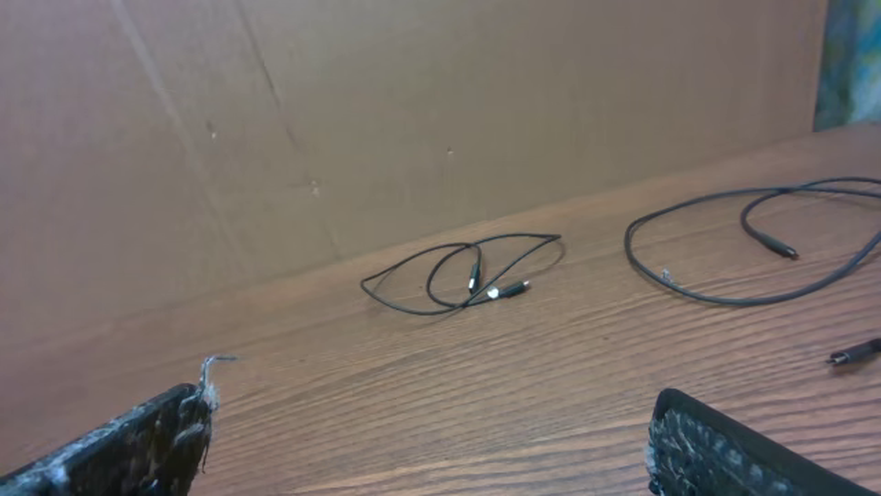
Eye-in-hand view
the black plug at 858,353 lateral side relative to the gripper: Right.
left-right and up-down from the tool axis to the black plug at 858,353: 26.7 centimeters right / 10.8 centimeters down.
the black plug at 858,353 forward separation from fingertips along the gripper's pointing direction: 15.8 centimeters.
